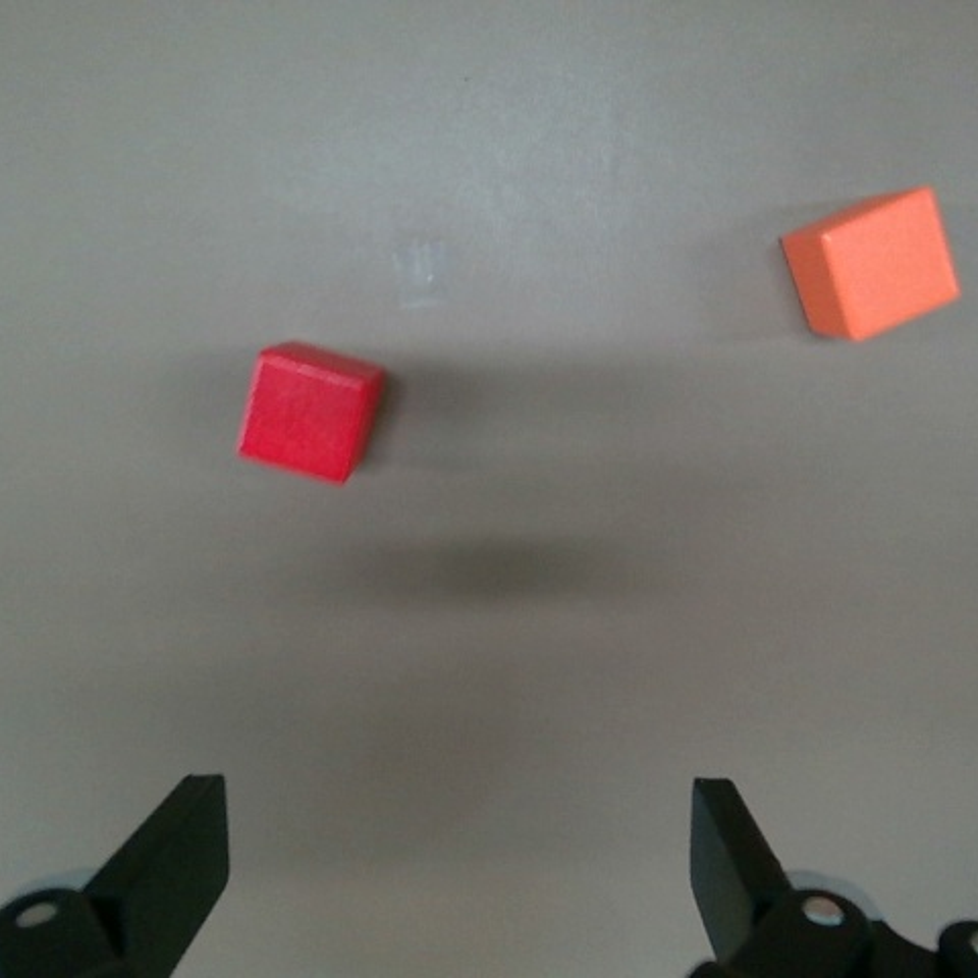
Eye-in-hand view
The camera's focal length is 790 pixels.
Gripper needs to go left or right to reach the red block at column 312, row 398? Left.
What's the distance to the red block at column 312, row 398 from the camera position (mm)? 345 mm.
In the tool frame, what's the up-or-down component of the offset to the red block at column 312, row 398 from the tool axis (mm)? Up 89 mm.
